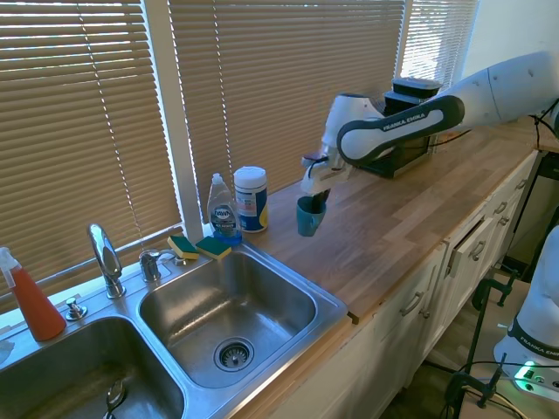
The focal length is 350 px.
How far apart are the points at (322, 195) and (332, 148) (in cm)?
14.5
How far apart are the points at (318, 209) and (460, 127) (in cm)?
43.4
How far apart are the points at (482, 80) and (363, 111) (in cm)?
25.6
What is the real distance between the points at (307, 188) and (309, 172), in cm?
4.6
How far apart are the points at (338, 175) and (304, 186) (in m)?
0.128
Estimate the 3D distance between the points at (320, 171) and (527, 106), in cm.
43.5
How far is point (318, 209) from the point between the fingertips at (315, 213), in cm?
2.6
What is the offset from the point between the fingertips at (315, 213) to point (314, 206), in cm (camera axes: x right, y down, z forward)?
-0.7, -2.0, -1.7
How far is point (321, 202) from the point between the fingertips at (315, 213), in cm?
5.0
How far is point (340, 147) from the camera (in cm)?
78.5
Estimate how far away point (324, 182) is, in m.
0.933
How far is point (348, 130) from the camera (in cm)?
76.7
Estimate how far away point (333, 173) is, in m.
0.953
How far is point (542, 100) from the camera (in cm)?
61.7
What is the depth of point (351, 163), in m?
0.793
